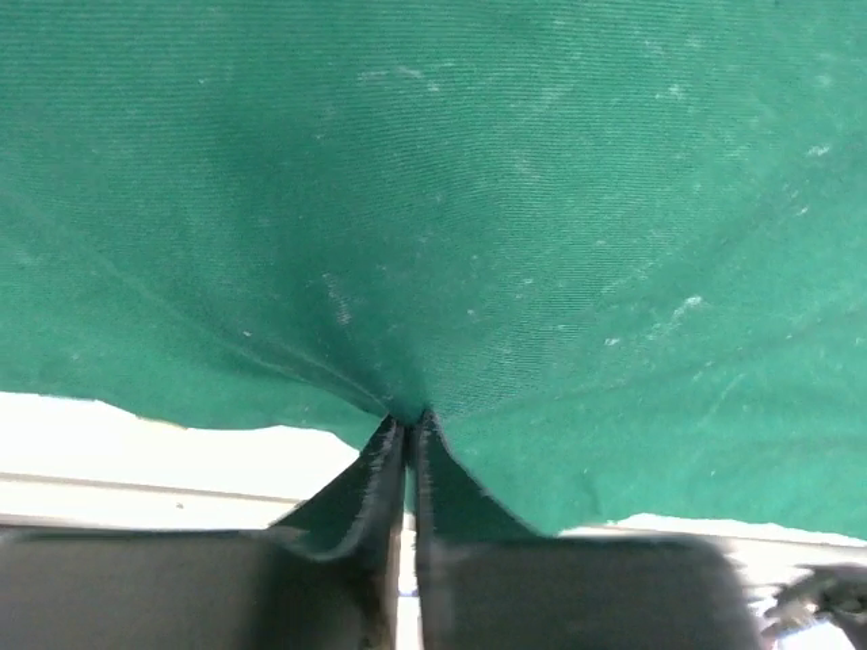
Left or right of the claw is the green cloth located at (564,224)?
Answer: right
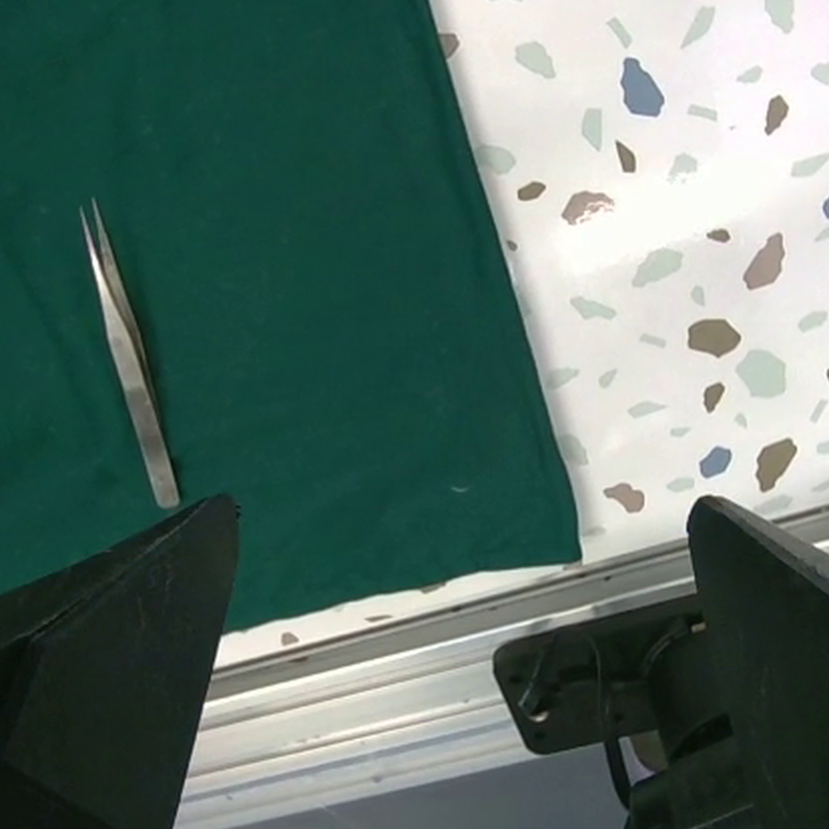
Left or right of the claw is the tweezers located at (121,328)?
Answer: left
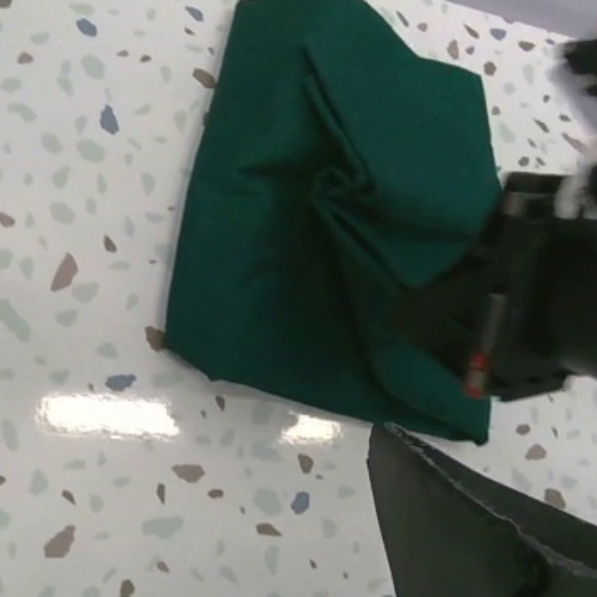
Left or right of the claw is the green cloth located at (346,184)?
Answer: right
